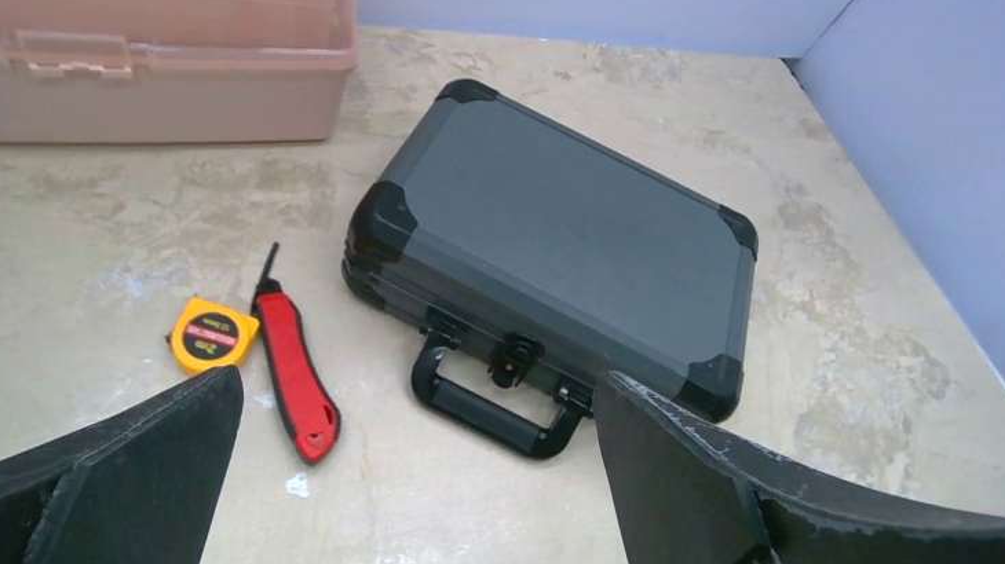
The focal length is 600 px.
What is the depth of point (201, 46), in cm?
46.1
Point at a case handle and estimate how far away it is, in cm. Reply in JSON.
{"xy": [445, 396], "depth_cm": 47.0}
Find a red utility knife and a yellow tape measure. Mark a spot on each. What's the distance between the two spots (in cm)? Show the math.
Red utility knife: at (311, 417), depth ~ 43.6 cm
Yellow tape measure: at (214, 333), depth ~ 45.0 cm
Gap in the image plane ~ 9.8 cm
Depth gap = 45.0 - 43.6 = 1.4 cm
Total distance = sqrt(gap in the image plane**2 + depth gap**2) = sqrt(9.8**2 + 1.4**2) = 9.9 cm
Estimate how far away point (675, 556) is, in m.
0.097
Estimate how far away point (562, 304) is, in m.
0.441
